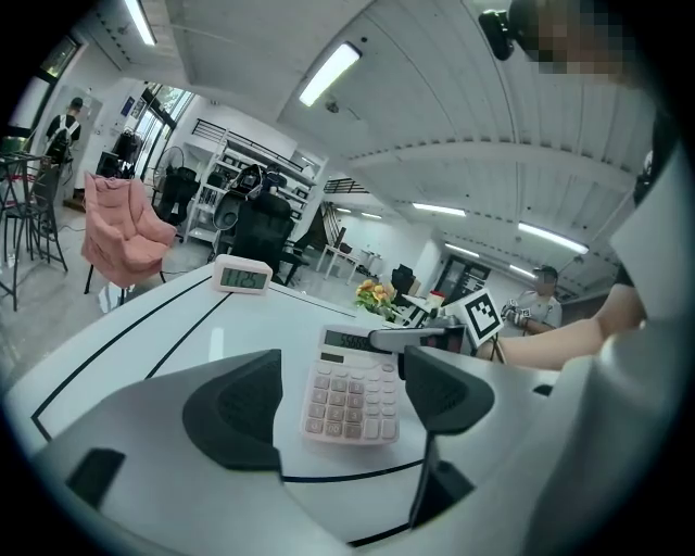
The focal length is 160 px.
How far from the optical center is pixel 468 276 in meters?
4.575

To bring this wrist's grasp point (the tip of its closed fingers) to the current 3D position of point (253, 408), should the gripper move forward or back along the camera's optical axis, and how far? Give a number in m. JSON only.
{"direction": "back", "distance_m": 0.055}

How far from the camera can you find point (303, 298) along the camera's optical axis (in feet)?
1.697

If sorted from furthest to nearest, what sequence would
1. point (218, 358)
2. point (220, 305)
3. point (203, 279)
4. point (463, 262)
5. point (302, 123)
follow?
point (463, 262), point (302, 123), point (203, 279), point (220, 305), point (218, 358)

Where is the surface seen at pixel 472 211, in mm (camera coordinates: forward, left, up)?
(2976, -2831, 1386)

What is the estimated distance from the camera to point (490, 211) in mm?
2579

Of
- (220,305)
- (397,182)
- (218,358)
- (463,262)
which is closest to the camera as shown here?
(218,358)

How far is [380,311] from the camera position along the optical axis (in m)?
0.454

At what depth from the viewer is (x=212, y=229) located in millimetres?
2610

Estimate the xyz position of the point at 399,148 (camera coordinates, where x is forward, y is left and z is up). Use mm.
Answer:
(2305, -907, 2123)

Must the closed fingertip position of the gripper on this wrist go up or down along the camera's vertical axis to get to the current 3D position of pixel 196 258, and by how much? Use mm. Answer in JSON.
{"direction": "up", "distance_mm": 252}

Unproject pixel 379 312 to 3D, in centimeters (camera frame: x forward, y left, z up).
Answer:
(45.6, -9.7, -11.1)

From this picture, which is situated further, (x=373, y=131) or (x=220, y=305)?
(x=373, y=131)

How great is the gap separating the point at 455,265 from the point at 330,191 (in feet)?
15.199

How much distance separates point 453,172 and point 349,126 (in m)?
1.907

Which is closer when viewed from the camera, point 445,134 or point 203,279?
point 203,279

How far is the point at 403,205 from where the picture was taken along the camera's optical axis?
4359 millimetres

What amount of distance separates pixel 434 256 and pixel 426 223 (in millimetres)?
1039

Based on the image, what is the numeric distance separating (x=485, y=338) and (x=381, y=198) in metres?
4.699

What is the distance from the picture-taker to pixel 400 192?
3953 millimetres

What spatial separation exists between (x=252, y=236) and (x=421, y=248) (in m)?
4.355

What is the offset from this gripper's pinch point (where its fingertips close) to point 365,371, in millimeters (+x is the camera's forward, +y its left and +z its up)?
(73, -17, -68)

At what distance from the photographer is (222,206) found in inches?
55.04

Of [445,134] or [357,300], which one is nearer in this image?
[357,300]

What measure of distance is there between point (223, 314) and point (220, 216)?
165.1cm

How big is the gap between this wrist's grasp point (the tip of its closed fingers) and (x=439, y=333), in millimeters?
146

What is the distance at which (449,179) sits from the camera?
2.457 m
